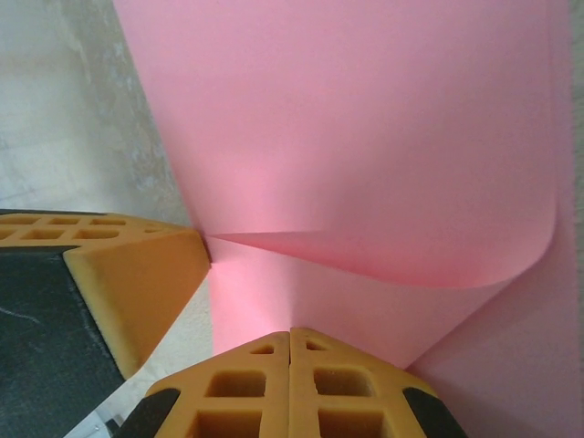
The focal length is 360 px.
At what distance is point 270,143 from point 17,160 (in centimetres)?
32.4

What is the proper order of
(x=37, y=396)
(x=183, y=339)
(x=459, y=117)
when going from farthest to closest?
1. (x=183, y=339)
2. (x=37, y=396)
3. (x=459, y=117)

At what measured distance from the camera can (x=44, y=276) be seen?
77 millimetres

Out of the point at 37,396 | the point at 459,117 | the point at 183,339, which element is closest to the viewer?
the point at 459,117

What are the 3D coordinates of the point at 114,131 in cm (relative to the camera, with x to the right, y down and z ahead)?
(-6.7, -3.2, 13.6)

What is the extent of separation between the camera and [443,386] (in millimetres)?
65

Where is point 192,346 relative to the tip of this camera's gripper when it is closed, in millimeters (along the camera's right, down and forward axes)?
(-43, 23, 63)

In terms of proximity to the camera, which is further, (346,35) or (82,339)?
(82,339)

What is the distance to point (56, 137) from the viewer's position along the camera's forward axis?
0.195m

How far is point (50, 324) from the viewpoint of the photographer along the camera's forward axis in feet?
0.259

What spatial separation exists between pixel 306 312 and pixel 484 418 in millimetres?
41

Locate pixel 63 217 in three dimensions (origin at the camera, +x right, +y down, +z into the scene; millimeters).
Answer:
(-71, 0, 112)

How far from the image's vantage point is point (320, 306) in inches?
3.26

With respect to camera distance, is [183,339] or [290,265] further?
[183,339]

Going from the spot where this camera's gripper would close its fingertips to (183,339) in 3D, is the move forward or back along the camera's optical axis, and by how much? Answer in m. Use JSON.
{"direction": "forward", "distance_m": 0.068}

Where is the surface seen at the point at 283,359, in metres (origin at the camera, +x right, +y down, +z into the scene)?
(-0.001, 0.030, 0.075)

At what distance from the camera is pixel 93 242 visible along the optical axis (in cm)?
8.6

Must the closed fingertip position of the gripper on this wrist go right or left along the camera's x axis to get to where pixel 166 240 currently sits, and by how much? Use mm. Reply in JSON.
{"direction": "left", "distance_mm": 35}

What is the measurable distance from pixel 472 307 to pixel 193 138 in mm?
77

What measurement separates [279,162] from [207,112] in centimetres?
2.6

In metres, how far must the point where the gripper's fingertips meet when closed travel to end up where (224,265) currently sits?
0.032

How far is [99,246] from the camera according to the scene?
8.4cm

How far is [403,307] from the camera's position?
0.217 feet

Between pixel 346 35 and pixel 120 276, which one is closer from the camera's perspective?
pixel 346 35

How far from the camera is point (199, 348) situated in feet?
0.495

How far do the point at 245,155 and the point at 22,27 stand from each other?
164mm

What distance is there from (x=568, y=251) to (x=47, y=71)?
0.205 m
